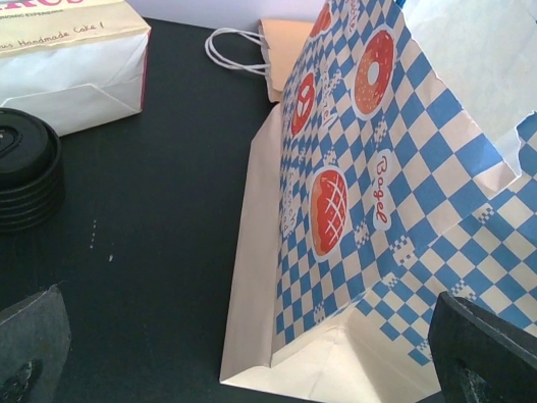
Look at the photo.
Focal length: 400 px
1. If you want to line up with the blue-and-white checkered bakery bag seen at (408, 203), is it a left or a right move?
right
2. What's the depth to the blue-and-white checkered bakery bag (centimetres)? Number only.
16.5
